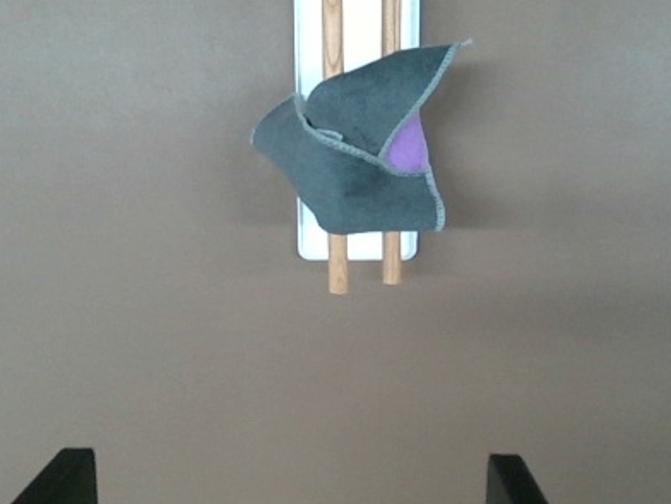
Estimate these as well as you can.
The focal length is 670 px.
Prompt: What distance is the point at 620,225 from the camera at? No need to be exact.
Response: 0.59 metres

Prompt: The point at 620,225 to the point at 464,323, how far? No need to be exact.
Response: 0.16 metres

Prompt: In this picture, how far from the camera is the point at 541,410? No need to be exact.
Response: 0.62 metres

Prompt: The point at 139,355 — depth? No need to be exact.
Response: 0.63 metres

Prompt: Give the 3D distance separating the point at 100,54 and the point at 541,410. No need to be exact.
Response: 0.52 metres

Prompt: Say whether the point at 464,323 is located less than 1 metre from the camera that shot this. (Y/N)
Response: Y

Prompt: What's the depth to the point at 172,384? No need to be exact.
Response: 0.63 metres

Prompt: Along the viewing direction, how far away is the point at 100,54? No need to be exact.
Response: 0.58 metres

